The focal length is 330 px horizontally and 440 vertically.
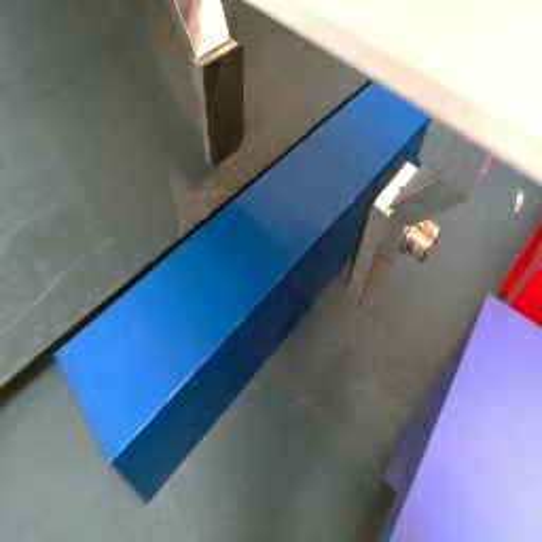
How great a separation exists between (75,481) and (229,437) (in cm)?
5.9

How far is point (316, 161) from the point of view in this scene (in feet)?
0.514

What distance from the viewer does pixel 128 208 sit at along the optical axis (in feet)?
0.516

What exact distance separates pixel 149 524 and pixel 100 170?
0.372 ft

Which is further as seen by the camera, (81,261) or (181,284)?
(81,261)

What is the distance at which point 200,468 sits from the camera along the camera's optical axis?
126 mm

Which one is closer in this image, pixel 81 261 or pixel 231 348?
pixel 231 348

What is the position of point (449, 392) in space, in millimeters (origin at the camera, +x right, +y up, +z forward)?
(39, -19, 70)

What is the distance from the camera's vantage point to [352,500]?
0.394 feet

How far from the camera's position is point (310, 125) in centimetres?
21.9

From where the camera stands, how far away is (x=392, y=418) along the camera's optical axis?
0.135 m

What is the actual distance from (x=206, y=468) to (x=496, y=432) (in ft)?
0.317

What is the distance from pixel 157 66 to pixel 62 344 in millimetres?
110

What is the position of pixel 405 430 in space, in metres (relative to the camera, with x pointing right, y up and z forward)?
(0.052, -0.044, 0.122)

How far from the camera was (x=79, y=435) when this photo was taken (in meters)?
0.132

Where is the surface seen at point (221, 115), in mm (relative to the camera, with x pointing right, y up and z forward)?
(-21, 58, 161)

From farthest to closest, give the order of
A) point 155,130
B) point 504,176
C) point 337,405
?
point 504,176 → point 155,130 → point 337,405

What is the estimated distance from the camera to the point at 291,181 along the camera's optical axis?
0.492 feet

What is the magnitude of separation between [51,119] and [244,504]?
0.468 ft

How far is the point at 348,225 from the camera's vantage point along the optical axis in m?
0.152

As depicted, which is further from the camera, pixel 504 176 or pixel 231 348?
pixel 504 176

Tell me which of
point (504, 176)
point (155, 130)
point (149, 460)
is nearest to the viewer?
point (149, 460)
